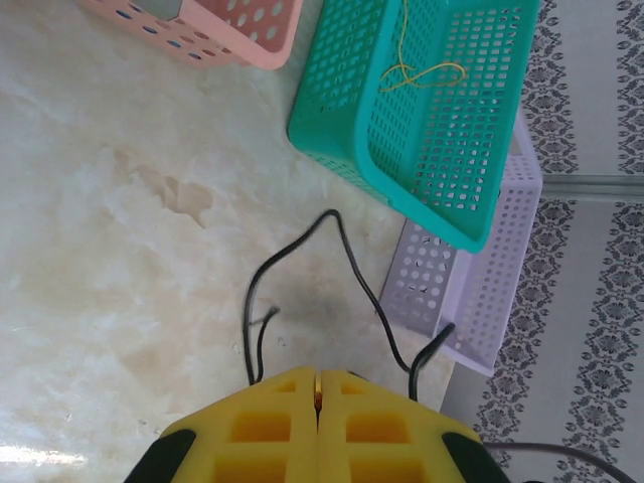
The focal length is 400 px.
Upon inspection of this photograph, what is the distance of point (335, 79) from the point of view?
286 mm

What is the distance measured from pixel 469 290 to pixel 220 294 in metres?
0.48

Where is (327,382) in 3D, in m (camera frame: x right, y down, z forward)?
(0.003, 0.029, 0.083)

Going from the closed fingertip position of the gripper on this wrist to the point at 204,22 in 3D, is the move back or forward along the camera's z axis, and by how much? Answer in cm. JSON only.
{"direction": "forward", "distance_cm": 8.7}

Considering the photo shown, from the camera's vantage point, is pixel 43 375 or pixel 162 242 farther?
pixel 162 242

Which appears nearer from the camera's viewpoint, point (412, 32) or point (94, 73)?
point (94, 73)

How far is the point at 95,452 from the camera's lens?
0.25 m

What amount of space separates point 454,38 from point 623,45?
0.801 feet

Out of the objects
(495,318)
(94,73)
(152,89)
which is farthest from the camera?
(495,318)

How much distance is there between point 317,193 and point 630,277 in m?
0.63

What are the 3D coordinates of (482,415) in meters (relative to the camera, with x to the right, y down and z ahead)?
(0.300, 0.305, 0.703)

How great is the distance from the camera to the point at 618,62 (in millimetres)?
548

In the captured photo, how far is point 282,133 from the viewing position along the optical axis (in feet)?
1.09

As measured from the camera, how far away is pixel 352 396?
0.251 feet

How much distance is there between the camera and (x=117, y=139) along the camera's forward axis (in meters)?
0.24

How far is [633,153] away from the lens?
0.68 metres

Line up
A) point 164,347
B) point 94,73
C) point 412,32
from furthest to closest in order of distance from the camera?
1. point 412,32
2. point 164,347
3. point 94,73

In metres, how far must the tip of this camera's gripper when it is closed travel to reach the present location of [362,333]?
0.38

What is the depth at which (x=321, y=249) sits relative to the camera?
0.39m

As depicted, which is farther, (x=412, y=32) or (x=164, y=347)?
(x=412, y=32)

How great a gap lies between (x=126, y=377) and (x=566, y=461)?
0.67 m

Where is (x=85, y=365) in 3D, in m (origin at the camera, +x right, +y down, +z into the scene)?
(-0.141, 0.074, 0.240)

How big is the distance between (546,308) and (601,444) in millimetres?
227

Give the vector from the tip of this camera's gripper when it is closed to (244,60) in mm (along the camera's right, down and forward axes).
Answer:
(-42, -140, 132)

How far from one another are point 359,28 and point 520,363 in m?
0.66

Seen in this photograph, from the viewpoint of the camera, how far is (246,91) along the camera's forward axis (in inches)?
11.84

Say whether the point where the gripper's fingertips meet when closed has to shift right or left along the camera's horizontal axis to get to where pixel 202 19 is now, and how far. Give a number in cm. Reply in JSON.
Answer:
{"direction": "left", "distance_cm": 5.2}
